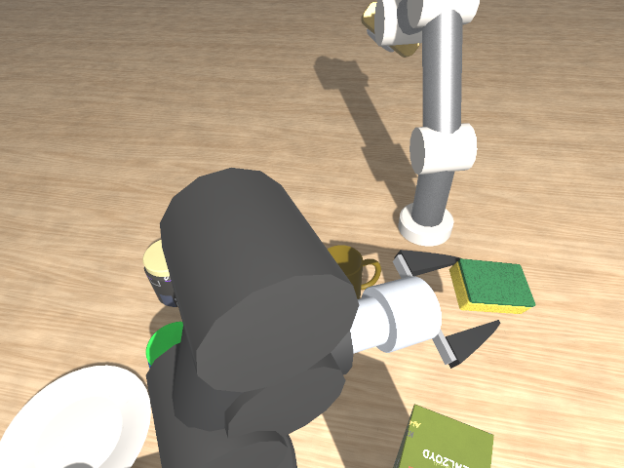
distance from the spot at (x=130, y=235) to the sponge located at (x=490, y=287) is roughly seven hundred eight millimetres
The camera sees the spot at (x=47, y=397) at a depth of five hundred seventy-one millimetres.
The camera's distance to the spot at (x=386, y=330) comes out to three hundred eighty-six millimetres.
